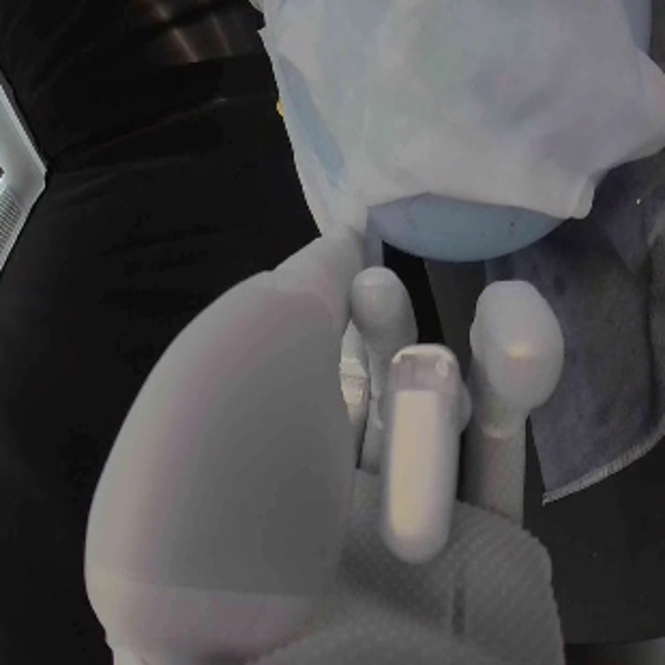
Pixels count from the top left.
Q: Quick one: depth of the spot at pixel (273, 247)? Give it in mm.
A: roughly 767 mm
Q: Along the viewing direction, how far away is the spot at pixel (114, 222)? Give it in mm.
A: roughly 824 mm
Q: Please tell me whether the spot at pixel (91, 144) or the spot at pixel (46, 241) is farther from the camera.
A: the spot at pixel (91, 144)
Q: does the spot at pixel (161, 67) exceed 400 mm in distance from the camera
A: yep
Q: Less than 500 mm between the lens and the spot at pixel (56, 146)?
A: nope
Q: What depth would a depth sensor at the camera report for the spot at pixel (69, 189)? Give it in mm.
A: roughly 911 mm
